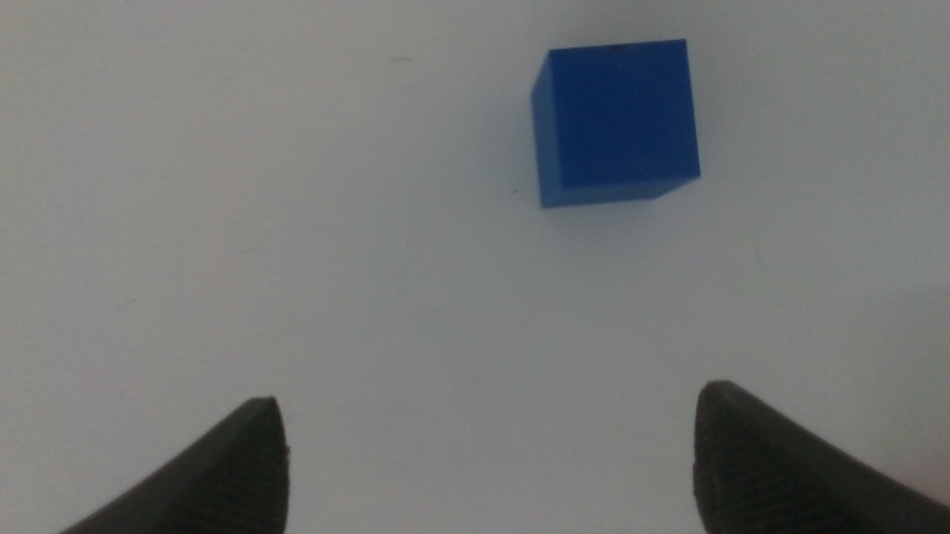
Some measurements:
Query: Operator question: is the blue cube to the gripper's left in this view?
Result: nope
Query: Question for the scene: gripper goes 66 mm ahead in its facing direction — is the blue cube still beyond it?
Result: yep
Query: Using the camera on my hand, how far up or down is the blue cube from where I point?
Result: up by 43 mm
